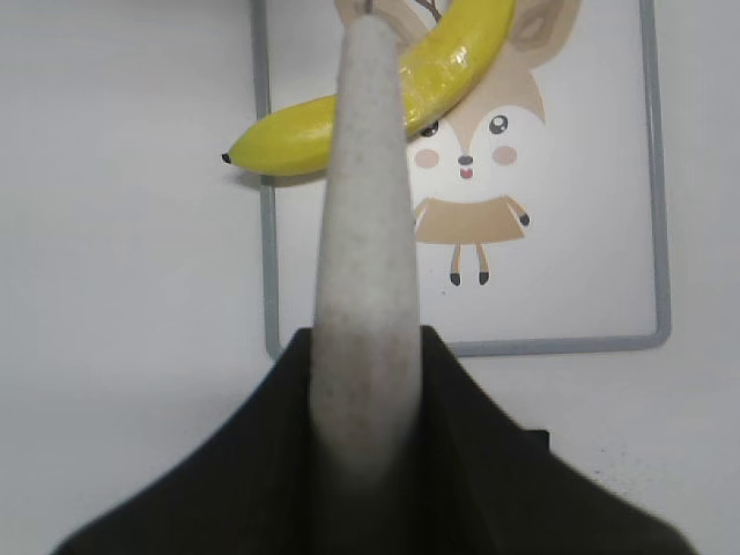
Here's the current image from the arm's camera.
Comparing pixel (x=313, y=448) with pixel (x=496, y=516), the nearer to the camera is pixel (x=496, y=516).
A straight line from pixel (x=496, y=516) to pixel (x=127, y=205) would be thirty centimetres long.
The depth of pixel (x=133, y=282) is thirty-one centimetres.
Of pixel (x=343, y=29) and pixel (x=256, y=486), the more distant from the viewpoint is pixel (x=343, y=29).
The estimated depth of pixel (x=127, y=205) from the camera is thirty-one centimetres.
The depth at pixel (x=138, y=60) is thirty-one centimetres.
The direct distance between pixel (x=313, y=448) and pixel (x=133, y=282) works out to twenty-five centimetres.
